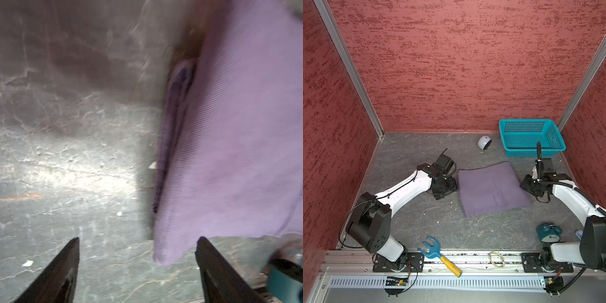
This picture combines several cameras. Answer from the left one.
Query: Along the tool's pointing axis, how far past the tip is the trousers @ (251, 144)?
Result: 7.6 centimeters
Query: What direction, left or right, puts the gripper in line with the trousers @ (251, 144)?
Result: right
